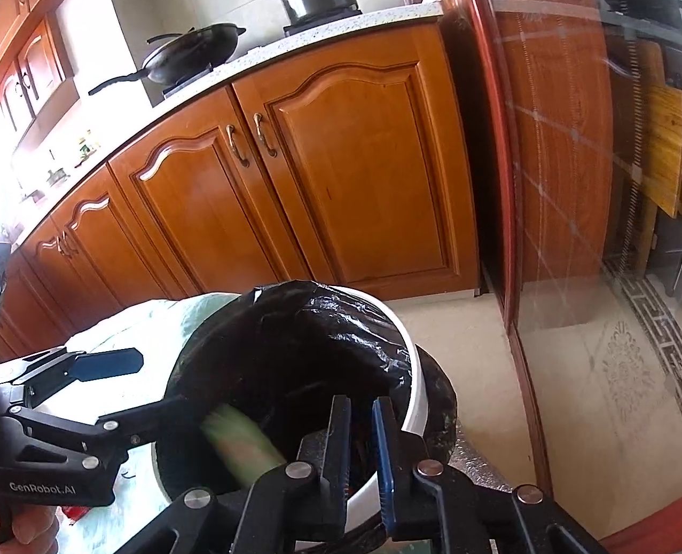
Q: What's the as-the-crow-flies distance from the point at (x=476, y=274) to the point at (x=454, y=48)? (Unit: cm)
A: 57.5 centimetres.
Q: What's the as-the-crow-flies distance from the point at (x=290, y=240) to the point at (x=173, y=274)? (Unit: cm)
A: 43.5 centimetres.
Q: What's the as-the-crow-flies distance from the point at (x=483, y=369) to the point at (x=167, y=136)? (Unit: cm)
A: 95.8 centimetres.
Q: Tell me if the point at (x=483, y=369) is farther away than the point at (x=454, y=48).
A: Yes.
